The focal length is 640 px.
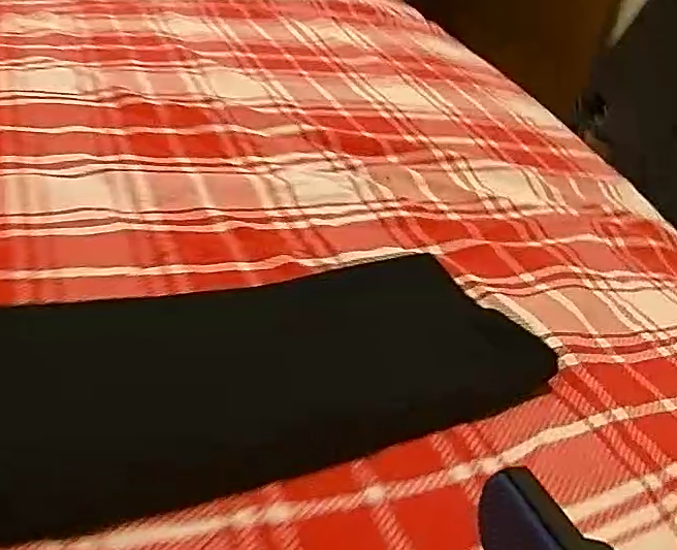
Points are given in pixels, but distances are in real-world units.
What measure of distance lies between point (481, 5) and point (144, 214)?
2702mm

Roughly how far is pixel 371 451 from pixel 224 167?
10.00 inches

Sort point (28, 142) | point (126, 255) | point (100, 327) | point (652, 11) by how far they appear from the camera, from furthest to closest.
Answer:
point (652, 11) > point (28, 142) > point (126, 255) > point (100, 327)

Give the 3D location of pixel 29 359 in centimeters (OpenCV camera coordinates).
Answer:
(-14.5, 4.0, 27.2)

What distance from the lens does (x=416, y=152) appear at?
508mm

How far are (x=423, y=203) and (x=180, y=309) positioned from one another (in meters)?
0.205

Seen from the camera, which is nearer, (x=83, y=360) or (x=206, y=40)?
(x=83, y=360)

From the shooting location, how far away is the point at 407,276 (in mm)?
374

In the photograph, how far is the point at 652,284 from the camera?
1.361 ft

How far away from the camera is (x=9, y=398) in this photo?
0.824ft

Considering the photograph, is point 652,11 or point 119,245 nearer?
point 119,245

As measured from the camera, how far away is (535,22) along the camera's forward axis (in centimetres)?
240.9

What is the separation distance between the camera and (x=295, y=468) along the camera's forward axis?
0.250 m

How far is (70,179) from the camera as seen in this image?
0.397 metres

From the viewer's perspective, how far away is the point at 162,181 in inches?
16.36

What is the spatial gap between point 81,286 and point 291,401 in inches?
5.30

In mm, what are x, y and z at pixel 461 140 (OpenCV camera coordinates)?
(113, -119, 555)

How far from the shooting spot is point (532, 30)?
243.3 centimetres

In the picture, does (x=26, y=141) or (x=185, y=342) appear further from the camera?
(x=26, y=141)

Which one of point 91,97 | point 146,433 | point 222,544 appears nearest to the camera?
point 222,544

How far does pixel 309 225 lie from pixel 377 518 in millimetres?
217

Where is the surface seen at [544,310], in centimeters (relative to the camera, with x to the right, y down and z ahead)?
(12.0, 2.0, 35.6)

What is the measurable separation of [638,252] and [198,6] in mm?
567
